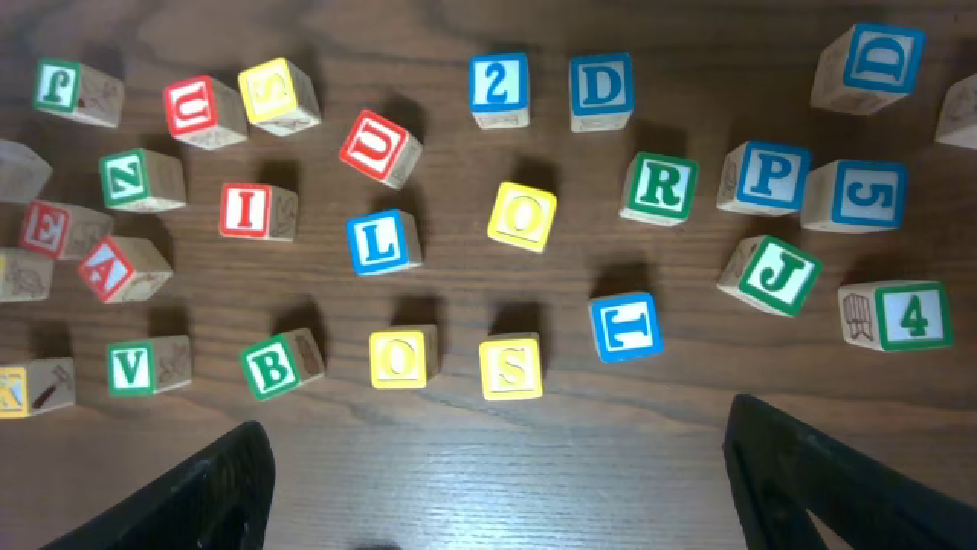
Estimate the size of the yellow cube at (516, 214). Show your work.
True span ~ 3.0 cm
Edge pixels: (493, 208), (550, 224)
Apparent span = sqrt((550 - 493)**2 + (224 - 208)**2) = 59 px
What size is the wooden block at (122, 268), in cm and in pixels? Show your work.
True span ~ 4.3 cm
Edge pixels: (100, 241), (148, 299)
Apparent span = sqrt((148 - 100)**2 + (299 - 241)**2) = 75 px
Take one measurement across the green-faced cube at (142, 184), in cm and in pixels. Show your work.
True span ~ 3.6 cm
Edge pixels: (138, 148), (145, 211)
Apparent span = sqrt((145 - 138)**2 + (211 - 148)**2) = 63 px
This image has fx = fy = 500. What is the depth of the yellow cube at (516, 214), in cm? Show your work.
Distance = focal length * true span / apparent span = 500 * 3.0 / 59 = 25.4 cm
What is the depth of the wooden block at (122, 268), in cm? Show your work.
Distance = focal length * true span / apparent span = 500 * 4.3 / 75 = 28.7 cm
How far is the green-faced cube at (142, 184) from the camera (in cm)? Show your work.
Distance = focal length * true span / apparent span = 500 * 3.6 / 63 = 28.6 cm
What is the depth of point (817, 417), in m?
0.26
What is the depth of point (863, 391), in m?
0.26
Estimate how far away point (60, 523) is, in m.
0.33
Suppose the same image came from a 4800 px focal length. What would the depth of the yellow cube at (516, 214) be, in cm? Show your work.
Distance = focal length * true span / apparent span = 4800 * 3.0 / 59 = 244.1 cm
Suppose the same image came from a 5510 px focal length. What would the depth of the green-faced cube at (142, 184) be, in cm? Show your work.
Distance = focal length * true span / apparent span = 5510 * 3.6 / 63 = 314.9 cm
